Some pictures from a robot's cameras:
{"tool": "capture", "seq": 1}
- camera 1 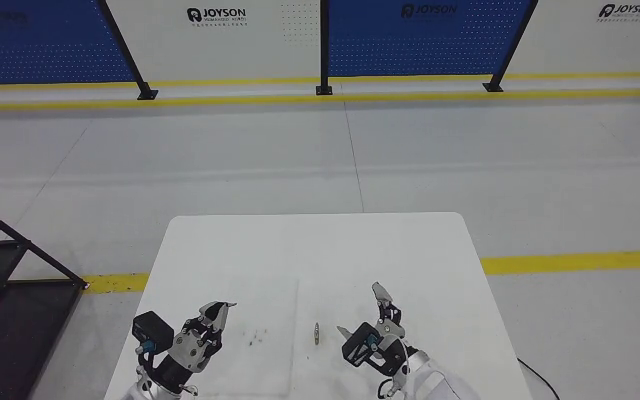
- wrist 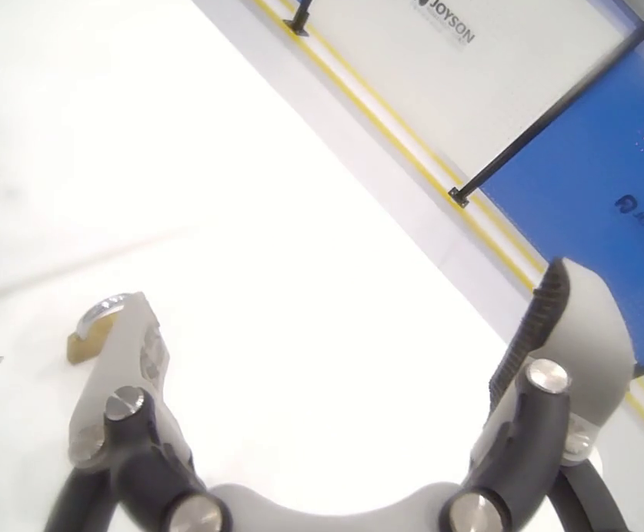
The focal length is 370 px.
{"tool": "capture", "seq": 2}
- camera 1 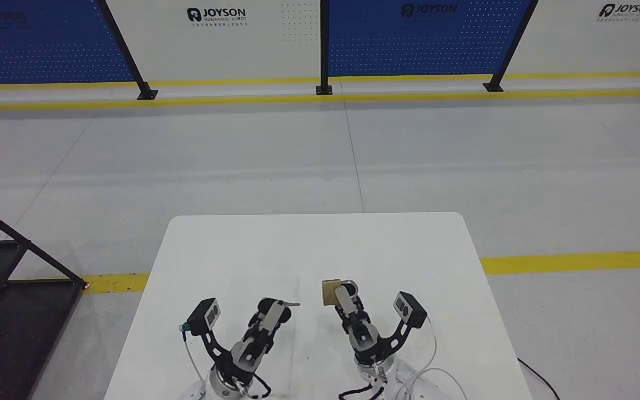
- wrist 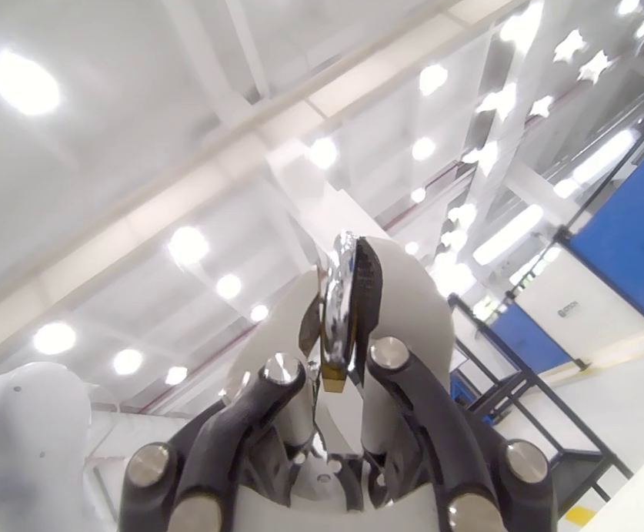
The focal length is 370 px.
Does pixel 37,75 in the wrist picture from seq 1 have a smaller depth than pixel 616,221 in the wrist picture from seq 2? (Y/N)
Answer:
Y.
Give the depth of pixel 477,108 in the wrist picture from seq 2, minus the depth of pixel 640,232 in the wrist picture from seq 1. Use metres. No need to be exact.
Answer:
2.5 meters.
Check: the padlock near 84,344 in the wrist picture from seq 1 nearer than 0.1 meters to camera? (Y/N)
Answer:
N.
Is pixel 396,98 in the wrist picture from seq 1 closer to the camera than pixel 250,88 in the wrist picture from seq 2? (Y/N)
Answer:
Y.
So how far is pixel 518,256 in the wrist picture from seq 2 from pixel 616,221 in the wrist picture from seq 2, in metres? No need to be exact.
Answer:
3.0 meters.
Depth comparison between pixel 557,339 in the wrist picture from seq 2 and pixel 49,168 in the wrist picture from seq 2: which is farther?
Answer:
Pixel 557,339 in the wrist picture from seq 2.
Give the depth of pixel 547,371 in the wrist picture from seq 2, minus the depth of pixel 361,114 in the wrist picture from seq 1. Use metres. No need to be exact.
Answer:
1.9 meters.
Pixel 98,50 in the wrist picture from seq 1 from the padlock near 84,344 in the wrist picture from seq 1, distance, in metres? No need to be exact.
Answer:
0.4 meters.
